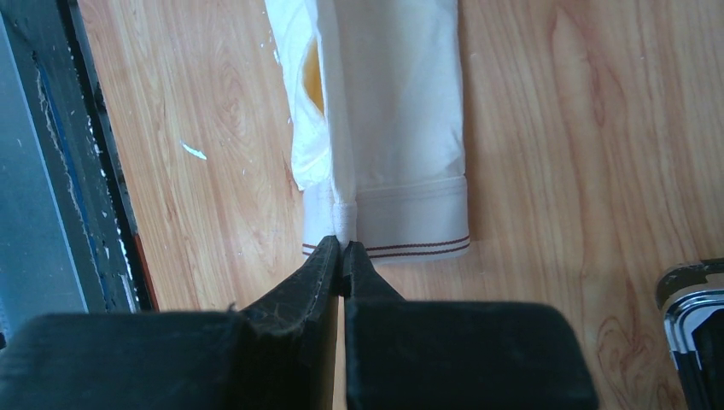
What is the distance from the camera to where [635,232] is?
14.1 cm

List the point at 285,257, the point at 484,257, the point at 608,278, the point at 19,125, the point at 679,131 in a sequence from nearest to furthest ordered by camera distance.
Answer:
1. the point at 679,131
2. the point at 608,278
3. the point at 484,257
4. the point at 285,257
5. the point at 19,125

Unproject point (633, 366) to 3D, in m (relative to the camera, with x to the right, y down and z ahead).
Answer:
(0.114, 0.068, 0.150)

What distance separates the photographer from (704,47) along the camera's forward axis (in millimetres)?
122

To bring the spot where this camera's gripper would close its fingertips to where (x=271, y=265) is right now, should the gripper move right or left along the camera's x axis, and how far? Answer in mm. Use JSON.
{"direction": "left", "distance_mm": 55}

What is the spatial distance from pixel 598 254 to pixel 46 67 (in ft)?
1.64

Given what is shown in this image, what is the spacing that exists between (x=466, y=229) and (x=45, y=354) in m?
0.16

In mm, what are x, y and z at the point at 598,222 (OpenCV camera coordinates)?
(97, 8, 147)

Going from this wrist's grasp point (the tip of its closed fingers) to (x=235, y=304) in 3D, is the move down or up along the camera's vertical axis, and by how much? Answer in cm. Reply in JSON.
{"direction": "down", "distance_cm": 6.1}

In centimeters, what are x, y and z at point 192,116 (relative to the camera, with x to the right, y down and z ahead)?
(-12.2, -6.4, 26.9)

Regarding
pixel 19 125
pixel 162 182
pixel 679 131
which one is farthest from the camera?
pixel 19 125

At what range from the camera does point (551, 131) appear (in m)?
0.15

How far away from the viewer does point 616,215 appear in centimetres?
14.3

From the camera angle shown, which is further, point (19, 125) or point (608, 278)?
point (19, 125)

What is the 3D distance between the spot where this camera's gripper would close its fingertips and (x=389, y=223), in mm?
22

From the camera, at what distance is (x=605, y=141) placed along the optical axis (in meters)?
0.14

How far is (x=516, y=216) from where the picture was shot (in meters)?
0.16

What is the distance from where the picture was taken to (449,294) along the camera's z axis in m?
0.19

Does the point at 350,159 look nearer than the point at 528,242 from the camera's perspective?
Yes

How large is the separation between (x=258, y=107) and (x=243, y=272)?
0.395ft

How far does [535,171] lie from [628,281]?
0.06 m

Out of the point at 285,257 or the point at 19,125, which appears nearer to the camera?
the point at 285,257

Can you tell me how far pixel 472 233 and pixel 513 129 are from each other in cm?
5.1

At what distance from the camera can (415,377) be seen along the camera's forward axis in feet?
0.10

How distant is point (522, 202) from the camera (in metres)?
0.16

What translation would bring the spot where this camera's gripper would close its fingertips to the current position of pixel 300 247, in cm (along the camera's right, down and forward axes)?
(-3.2, 1.1, 8.7)

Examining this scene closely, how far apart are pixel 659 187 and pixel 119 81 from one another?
1.233 feet
